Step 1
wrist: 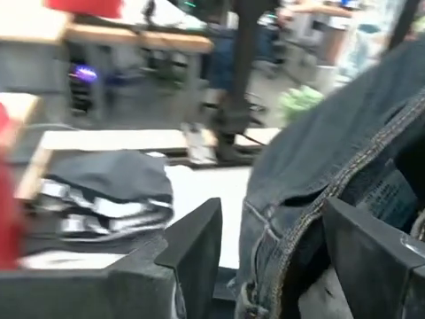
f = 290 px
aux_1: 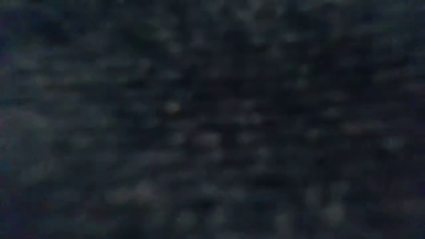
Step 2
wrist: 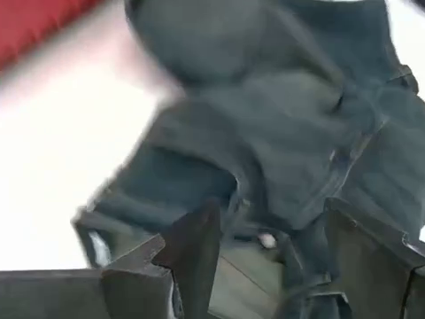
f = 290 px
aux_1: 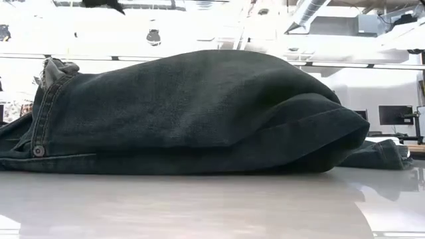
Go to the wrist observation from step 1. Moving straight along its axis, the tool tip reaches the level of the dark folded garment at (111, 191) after 309 mm.
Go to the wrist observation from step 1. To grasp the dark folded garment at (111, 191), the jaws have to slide left.
